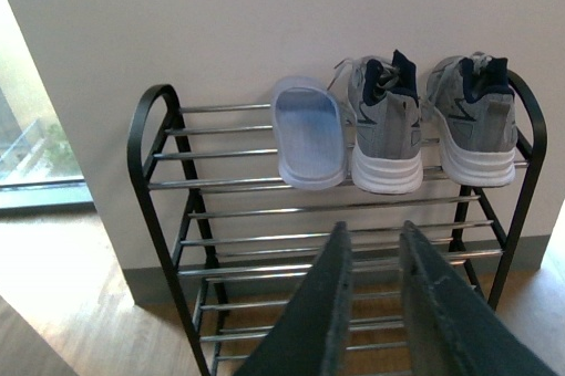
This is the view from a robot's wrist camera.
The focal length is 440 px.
<question>Tell me whether the grey sneaker near (470, 96) is left or right of the end effector.</question>
<answer>Right for the grey sneaker near (470, 96).</answer>
<question>Please estimate how far the grey sneaker near (470, 96) lies ahead of the gripper tips along its pointing axis.</question>
<answer>Roughly 368 millimetres.</answer>
